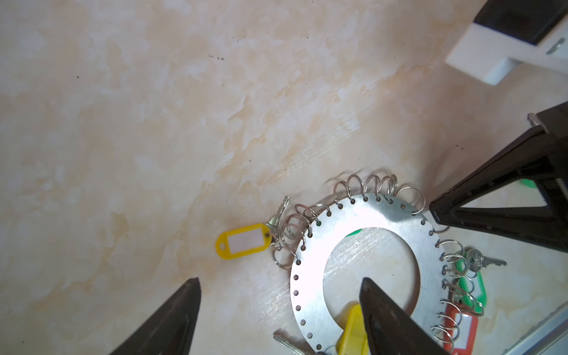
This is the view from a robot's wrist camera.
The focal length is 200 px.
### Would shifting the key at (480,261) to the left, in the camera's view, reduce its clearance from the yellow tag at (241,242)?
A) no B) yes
B

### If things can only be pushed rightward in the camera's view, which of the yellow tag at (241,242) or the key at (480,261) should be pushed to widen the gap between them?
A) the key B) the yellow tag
A

